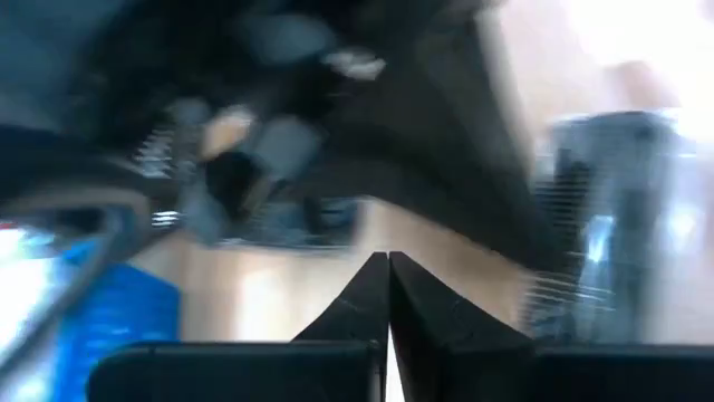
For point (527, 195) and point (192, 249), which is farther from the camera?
point (192, 249)

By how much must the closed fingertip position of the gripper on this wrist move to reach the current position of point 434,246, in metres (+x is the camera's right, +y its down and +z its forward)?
(0.018, -0.004, 0.026)

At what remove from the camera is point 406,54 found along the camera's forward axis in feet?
0.29

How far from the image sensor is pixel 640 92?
0.11 meters

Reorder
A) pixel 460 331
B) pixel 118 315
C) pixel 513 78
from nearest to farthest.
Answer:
pixel 460 331 → pixel 513 78 → pixel 118 315

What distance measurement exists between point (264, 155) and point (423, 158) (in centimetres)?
4.8

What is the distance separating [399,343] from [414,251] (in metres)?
0.06

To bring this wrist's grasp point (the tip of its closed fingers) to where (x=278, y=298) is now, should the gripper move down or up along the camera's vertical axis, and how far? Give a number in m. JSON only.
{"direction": "down", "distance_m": 0.026}

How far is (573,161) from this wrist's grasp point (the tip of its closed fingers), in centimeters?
6.8

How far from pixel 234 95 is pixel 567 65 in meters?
0.12

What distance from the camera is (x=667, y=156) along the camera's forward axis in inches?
4.03

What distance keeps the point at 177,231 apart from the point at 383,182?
0.635ft

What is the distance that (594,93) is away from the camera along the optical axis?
12.0 cm

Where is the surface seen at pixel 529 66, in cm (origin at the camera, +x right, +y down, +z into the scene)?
(6.5, -5.3, 13.8)

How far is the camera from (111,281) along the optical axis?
0.580ft

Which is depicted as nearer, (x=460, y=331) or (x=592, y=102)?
(x=460, y=331)

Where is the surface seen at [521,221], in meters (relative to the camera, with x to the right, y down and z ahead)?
(0.047, 0.005, 0.104)

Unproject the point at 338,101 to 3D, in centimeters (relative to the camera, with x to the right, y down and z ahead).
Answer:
(-0.6, -2.8, 9.8)

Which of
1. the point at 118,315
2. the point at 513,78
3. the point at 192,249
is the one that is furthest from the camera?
the point at 192,249

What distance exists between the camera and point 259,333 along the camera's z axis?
0.17m

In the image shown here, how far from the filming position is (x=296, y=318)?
6.36 inches

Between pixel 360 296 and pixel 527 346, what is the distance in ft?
0.14

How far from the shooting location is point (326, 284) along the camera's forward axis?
6.24 inches

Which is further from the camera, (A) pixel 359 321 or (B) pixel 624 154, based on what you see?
(B) pixel 624 154

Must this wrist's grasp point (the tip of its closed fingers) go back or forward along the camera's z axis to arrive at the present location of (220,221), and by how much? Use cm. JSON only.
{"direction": "forward", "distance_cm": 2.6}

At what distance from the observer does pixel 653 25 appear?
0.382ft
